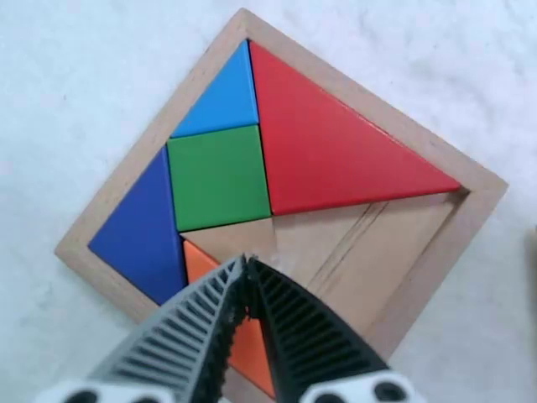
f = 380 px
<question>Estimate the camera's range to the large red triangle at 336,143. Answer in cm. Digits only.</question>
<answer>14.0</answer>
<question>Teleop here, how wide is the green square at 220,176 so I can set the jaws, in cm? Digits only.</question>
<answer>3.5</answer>
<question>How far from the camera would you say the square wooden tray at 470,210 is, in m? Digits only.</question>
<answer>0.138</answer>
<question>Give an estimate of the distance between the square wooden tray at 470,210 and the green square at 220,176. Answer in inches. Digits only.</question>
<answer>3.6</answer>
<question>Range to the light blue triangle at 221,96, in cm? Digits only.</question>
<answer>14.4</answer>
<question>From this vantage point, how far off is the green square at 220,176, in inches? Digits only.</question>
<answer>5.5</answer>
